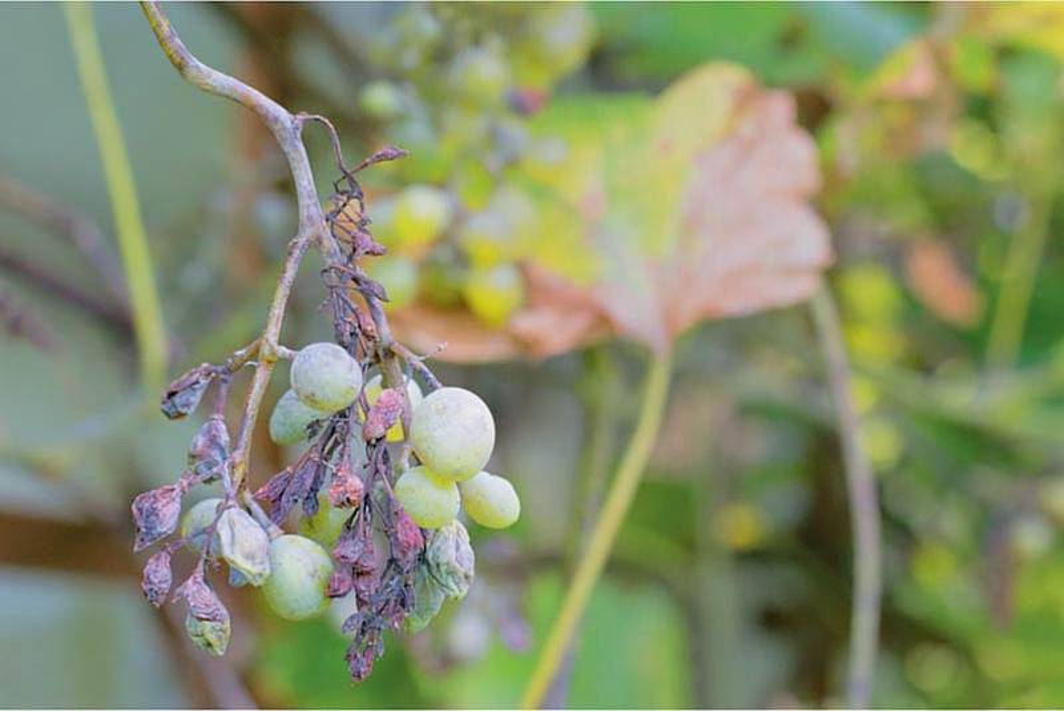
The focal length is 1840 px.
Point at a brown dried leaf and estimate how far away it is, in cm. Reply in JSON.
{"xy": [663, 224], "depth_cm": 49.5}
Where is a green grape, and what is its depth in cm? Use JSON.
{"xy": [452, 433], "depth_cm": 27.0}
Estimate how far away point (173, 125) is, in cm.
66.9
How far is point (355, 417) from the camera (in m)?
0.278
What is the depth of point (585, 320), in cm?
48.6
